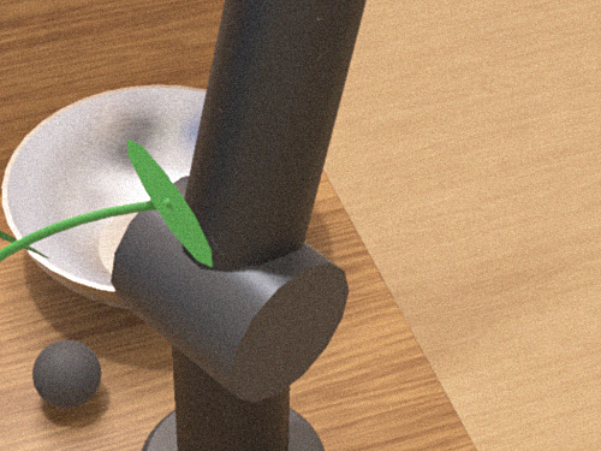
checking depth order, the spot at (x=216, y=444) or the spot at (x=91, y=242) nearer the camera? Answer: The spot at (x=216, y=444).
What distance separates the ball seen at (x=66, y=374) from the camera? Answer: 97.0cm.
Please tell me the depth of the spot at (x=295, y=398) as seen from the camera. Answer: 100.5cm.
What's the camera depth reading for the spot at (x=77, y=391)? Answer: 97.4cm.
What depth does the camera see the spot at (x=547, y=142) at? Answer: 220.5cm.
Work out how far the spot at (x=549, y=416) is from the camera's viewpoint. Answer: 188.1cm.
